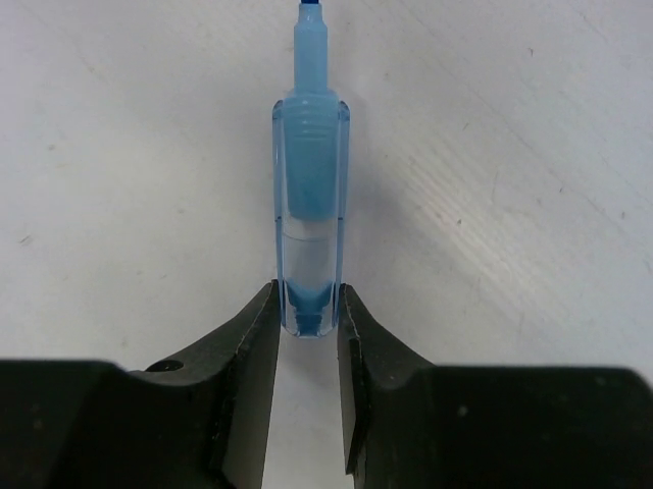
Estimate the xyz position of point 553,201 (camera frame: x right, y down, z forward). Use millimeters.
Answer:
(90, -20, 158)

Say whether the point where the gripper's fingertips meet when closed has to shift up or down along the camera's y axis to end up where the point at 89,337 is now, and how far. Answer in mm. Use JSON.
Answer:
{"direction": "down", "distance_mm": 25}

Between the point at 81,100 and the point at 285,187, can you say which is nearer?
the point at 285,187

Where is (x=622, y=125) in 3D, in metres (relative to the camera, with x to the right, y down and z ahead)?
(0.114, -0.048, 0.152)

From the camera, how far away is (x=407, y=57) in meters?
0.16

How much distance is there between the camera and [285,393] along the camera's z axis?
17.9cm

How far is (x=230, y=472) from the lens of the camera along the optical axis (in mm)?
75

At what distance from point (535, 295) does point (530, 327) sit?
1.3cm

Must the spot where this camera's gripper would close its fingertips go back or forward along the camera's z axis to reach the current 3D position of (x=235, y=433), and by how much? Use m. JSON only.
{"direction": "back", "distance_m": 0.076}

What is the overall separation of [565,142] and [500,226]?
0.134 feet

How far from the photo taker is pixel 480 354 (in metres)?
0.17

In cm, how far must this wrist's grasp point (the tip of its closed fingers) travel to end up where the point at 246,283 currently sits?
4.0

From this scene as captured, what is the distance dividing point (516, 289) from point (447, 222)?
0.130 feet

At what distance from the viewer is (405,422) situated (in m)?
0.04

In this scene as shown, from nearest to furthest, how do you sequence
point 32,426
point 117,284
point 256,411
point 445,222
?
point 32,426
point 256,411
point 445,222
point 117,284

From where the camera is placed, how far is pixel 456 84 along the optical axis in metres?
0.16

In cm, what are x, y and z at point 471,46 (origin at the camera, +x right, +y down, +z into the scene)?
(5.7, -8.1, 15.6)

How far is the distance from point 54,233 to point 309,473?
0.532 ft

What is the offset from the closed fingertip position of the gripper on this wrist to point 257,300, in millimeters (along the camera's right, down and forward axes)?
(-15, -1, -23)

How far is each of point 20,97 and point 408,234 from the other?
0.611ft

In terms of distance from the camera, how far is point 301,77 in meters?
0.13

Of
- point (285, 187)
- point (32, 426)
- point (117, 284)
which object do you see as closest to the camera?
point (32, 426)

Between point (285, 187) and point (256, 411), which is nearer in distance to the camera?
point (256, 411)

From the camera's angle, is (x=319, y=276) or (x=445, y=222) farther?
(x=445, y=222)

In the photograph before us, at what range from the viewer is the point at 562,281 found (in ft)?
0.53

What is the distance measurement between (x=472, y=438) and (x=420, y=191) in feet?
0.46

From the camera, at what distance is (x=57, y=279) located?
18.7 centimetres
